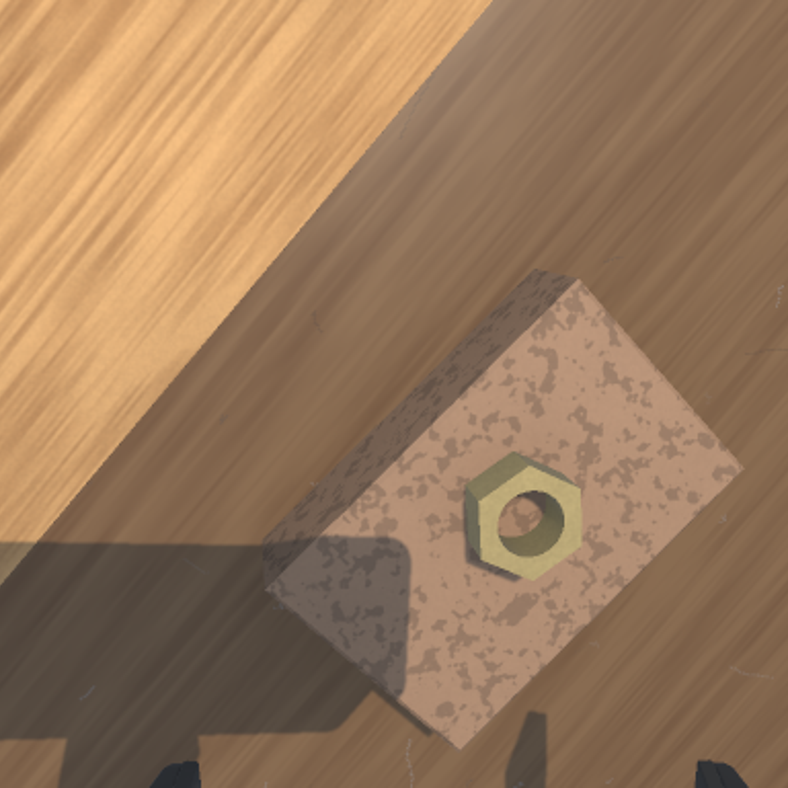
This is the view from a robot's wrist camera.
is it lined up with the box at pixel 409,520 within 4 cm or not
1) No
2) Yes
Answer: 2) Yes
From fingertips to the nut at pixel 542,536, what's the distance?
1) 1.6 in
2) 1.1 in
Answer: 1) 1.6 in
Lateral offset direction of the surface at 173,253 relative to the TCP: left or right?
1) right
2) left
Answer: 2) left
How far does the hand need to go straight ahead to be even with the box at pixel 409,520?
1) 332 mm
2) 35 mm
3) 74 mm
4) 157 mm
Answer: 2) 35 mm
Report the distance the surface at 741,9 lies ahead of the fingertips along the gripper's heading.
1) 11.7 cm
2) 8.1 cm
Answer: 2) 8.1 cm
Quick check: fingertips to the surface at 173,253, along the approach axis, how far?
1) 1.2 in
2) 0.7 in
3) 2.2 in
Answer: 3) 2.2 in
